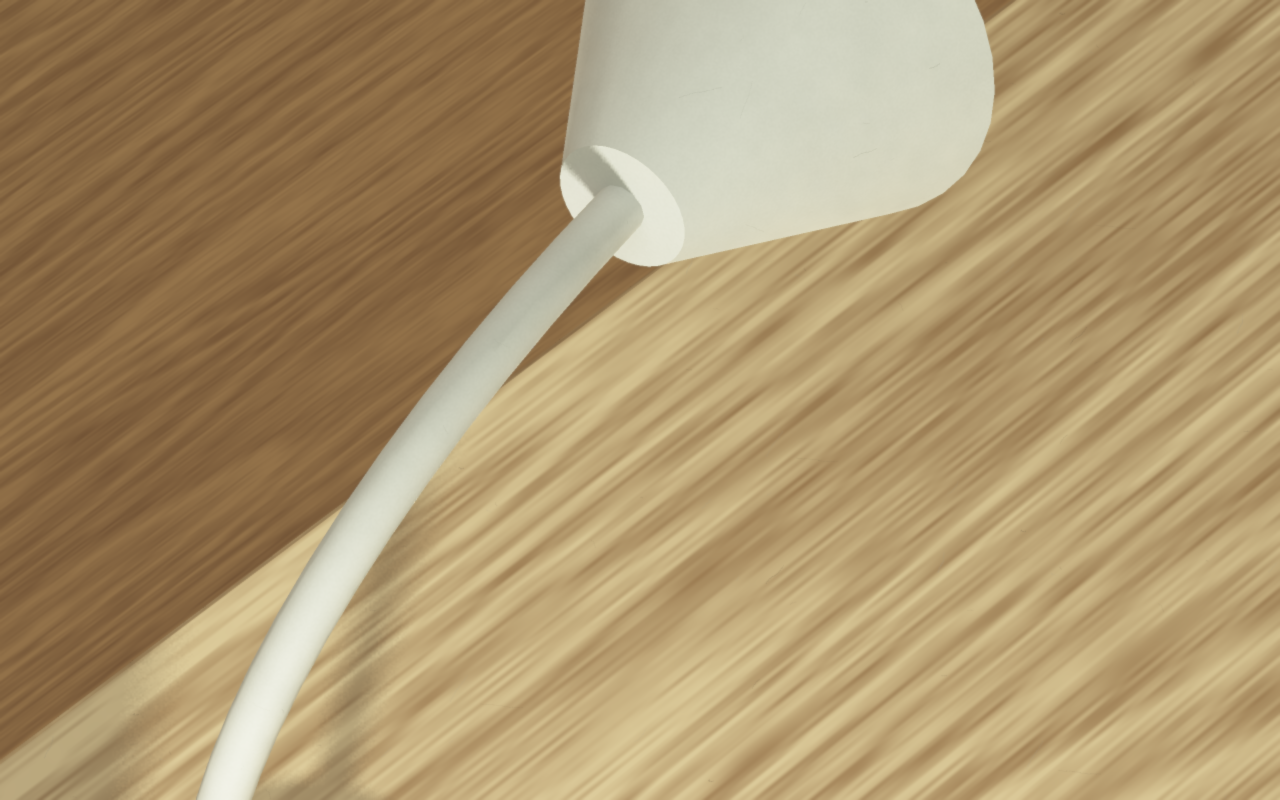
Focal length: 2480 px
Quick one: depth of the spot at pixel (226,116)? 1.857 meters
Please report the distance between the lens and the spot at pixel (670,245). 0.671 meters
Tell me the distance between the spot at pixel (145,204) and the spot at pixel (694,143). 1.242 meters
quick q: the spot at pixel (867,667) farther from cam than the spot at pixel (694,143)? Yes
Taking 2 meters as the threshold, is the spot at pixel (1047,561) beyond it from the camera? No
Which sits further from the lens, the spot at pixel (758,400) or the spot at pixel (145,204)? The spot at pixel (145,204)
